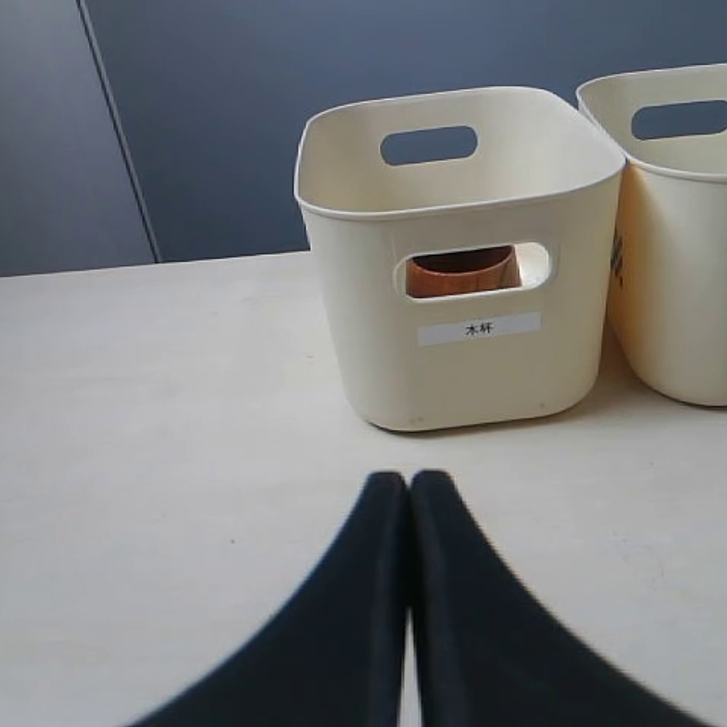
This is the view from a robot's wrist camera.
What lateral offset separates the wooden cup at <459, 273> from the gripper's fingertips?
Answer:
right 4.0 cm
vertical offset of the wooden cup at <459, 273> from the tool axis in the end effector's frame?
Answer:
down 7.0 cm
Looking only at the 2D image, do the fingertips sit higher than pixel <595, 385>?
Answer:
no
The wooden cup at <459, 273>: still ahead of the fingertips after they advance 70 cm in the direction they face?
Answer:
no
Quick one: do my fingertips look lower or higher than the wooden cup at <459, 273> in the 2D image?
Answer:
lower
